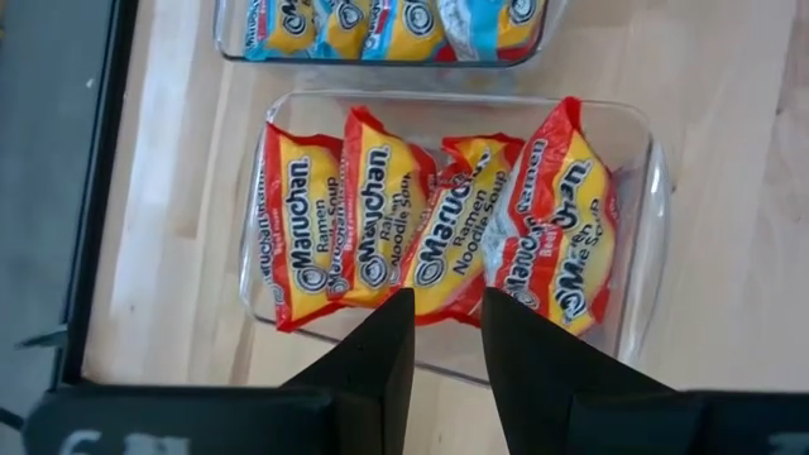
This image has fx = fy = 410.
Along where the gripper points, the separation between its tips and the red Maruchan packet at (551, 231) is 9.5 centimetres.
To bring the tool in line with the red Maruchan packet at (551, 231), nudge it right.
